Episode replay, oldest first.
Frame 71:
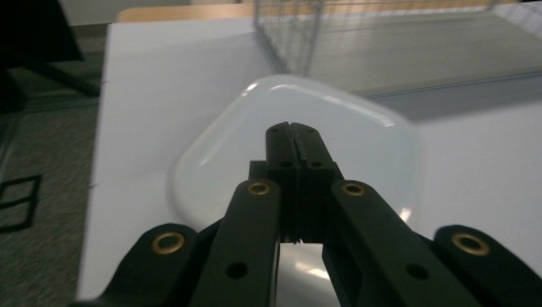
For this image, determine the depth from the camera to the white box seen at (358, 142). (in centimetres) 24.4
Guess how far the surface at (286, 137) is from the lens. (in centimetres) 10.7
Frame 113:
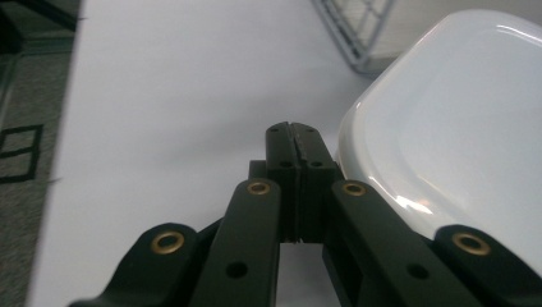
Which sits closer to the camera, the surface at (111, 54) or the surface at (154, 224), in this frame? surface at (154, 224)
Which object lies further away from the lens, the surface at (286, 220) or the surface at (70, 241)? surface at (70, 241)
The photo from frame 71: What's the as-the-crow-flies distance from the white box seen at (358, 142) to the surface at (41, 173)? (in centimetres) 111.2
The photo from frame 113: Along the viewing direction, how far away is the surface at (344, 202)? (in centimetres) 7.1
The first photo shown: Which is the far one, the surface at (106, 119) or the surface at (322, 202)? surface at (106, 119)
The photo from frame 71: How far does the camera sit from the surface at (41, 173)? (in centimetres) 94.1
